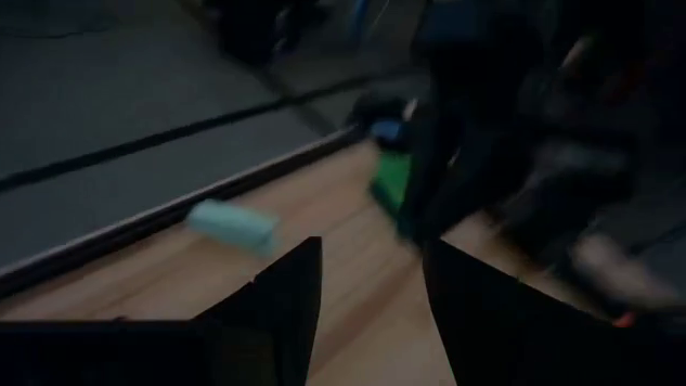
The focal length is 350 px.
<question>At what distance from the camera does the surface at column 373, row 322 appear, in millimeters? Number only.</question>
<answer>471</answer>
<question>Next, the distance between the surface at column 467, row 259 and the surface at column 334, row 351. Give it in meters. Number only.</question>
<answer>0.39</answer>
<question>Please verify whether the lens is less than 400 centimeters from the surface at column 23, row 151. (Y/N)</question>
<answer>Y</answer>
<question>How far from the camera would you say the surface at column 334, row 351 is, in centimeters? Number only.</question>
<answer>43</answer>
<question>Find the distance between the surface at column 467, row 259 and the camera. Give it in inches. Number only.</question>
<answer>3</answer>
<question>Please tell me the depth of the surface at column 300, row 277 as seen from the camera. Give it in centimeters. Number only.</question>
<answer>8</answer>
